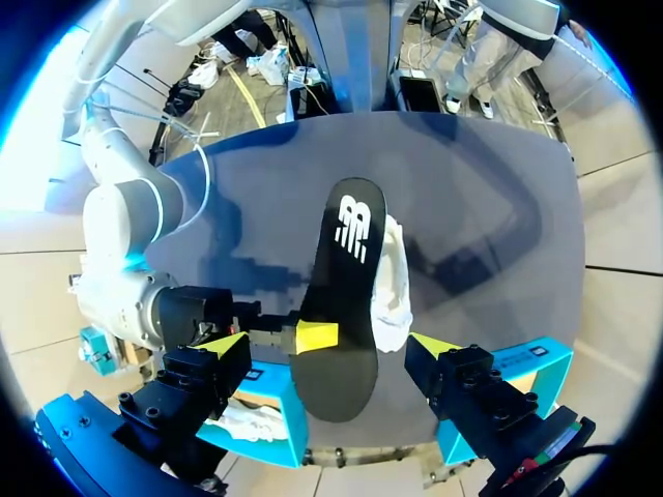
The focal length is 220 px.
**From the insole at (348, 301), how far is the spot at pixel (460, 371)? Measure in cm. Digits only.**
13.8

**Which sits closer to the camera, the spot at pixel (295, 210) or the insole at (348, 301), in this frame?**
insole at (348, 301)

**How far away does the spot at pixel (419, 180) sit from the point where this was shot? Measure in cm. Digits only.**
45.9

